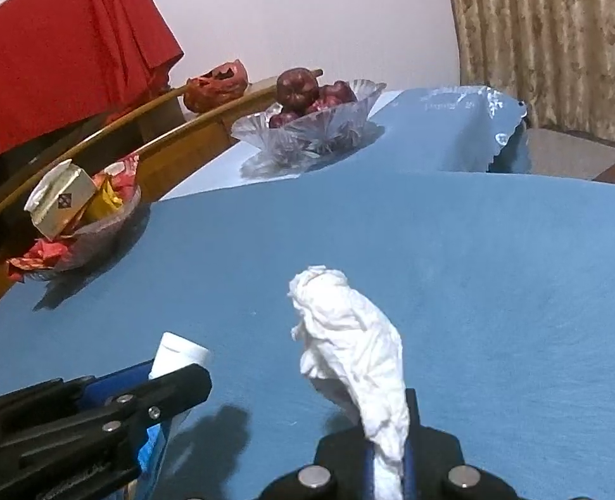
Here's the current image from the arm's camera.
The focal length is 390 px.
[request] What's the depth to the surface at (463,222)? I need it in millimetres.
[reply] 325 millimetres
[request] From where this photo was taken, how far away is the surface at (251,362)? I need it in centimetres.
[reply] 28.2 centimetres
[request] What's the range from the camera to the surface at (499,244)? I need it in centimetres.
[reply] 28.9 centimetres
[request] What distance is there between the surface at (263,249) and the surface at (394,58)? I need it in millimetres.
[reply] 1949 millimetres
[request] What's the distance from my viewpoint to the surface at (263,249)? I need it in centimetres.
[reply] 41.3 centimetres
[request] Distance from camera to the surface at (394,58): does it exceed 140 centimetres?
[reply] yes
